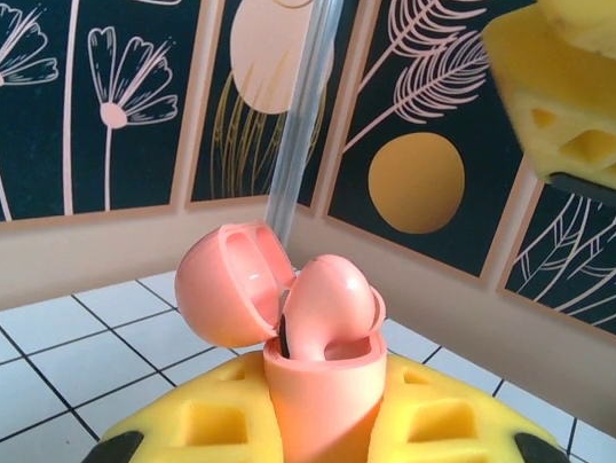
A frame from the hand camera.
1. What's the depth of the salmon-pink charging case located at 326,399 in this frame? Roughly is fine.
Its depth is about 0.07 m.
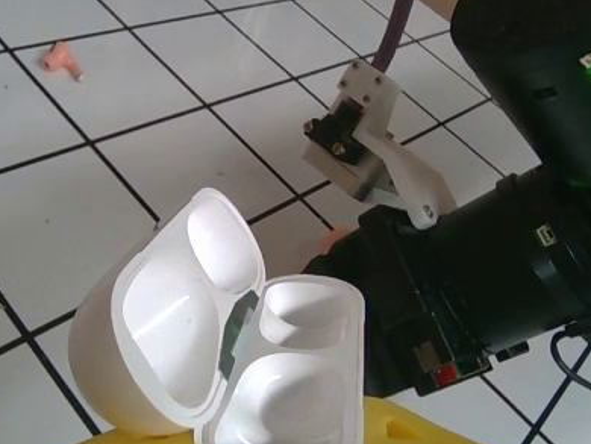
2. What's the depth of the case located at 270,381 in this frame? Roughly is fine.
Its depth is about 0.09 m.
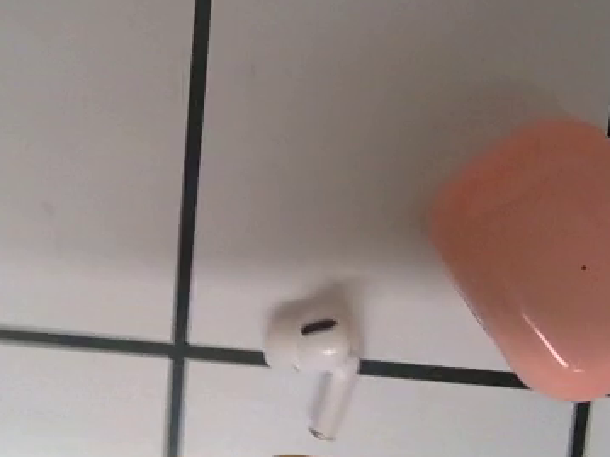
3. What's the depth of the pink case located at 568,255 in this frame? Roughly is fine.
Its depth is about 0.15 m.
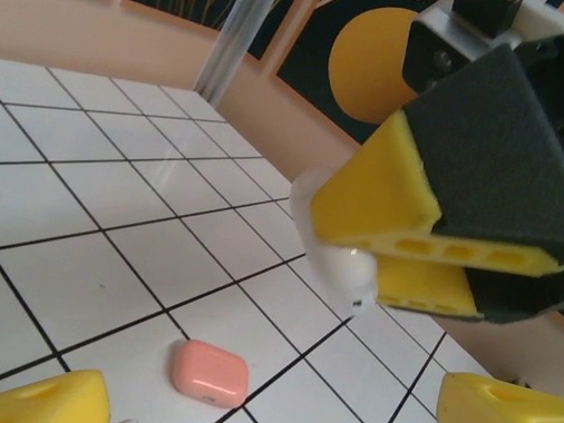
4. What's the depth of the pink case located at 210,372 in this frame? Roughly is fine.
Its depth is about 0.32 m.
